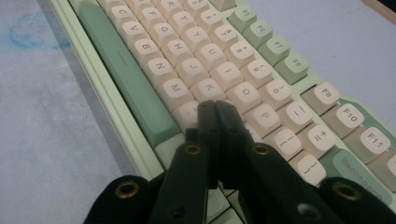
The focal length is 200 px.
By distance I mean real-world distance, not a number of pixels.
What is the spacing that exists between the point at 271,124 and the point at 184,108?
5.2 centimetres

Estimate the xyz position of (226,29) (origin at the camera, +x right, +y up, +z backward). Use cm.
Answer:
(2.1, 6.1, -15.0)

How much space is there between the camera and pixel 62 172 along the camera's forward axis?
4.52 inches

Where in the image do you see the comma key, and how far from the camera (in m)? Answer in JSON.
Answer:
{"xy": [188, 111], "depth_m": 0.116}

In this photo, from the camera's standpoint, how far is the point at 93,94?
0.142 metres

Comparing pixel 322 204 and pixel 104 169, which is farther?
pixel 104 169

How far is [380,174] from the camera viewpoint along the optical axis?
0.117 m

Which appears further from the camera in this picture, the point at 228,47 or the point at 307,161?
the point at 228,47

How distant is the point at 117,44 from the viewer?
0.133 metres

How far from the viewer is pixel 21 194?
106mm

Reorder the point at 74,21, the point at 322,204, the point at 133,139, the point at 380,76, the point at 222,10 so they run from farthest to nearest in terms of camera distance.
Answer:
the point at 380,76, the point at 222,10, the point at 74,21, the point at 133,139, the point at 322,204

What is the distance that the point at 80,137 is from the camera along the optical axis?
126mm

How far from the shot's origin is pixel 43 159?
0.381 ft

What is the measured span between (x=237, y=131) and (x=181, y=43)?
3.47 inches

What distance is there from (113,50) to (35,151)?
0.247 feet

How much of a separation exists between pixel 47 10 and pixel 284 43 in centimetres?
19.7

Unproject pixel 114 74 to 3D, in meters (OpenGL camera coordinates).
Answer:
(-0.051, 0.023, -0.125)

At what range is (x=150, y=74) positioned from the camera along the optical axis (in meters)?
0.126
